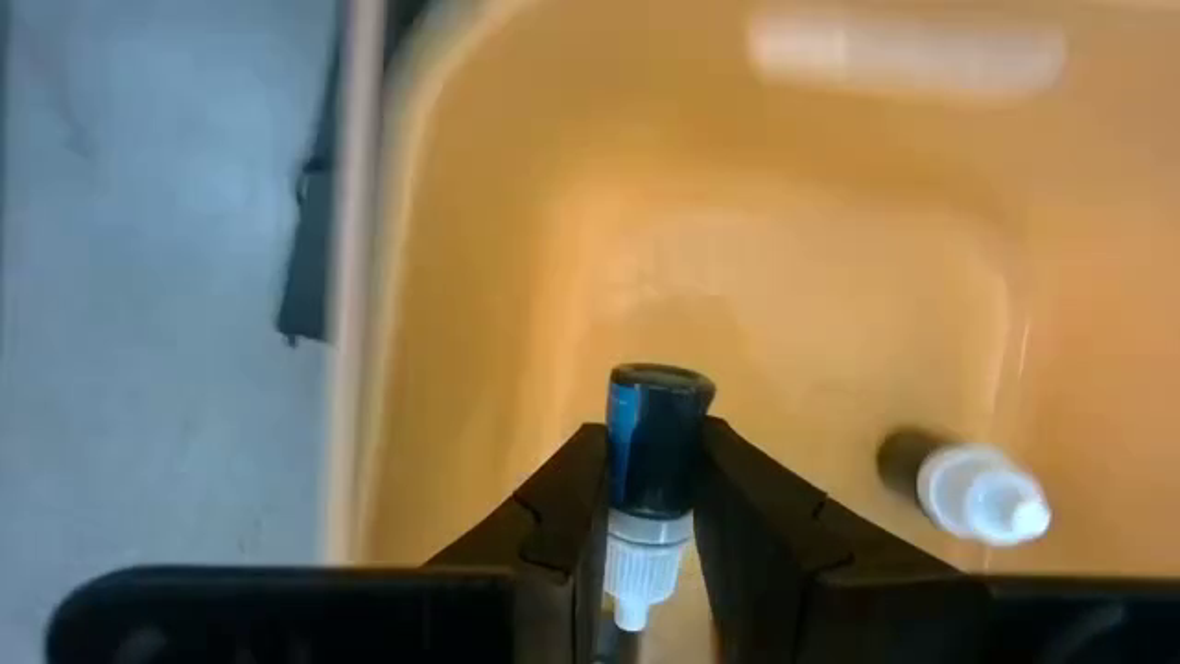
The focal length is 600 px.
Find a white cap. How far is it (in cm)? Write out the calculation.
Location: (968, 489)
Edges: (984, 447), (984, 543)
Span in the image = 543 − 447 = 96 px
Real span ≈ 1.9 cm
Depth = focal length × real span ÷ span in the image = 600 × 1.9 ÷ 96 = 11.9 cm
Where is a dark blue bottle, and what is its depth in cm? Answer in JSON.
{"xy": [657, 443], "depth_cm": 9.0}
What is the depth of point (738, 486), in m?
0.08
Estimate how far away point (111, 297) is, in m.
0.18
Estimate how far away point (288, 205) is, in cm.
17.8
